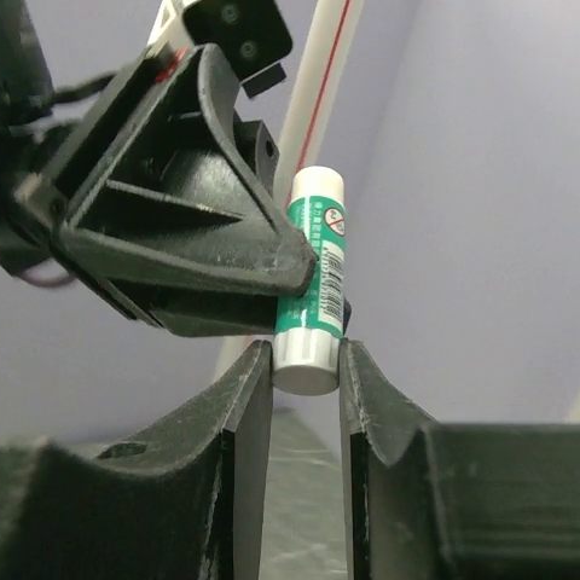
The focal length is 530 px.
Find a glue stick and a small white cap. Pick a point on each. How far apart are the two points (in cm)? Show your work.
Glue stick: at (311, 314), depth ≈ 14.3 cm
Small white cap: at (303, 375), depth ≈ 13.8 cm
Offset in the image plane ≈ 1.6 cm
Depth offset = 14.3 - 13.8 = 0.5 cm
Total distance = √(offset in the image plane² + depth offset²) = √(1.6² + 0.5²) = 1.7 cm
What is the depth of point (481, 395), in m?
0.717
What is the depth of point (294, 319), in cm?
14.3
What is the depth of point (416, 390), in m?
0.802
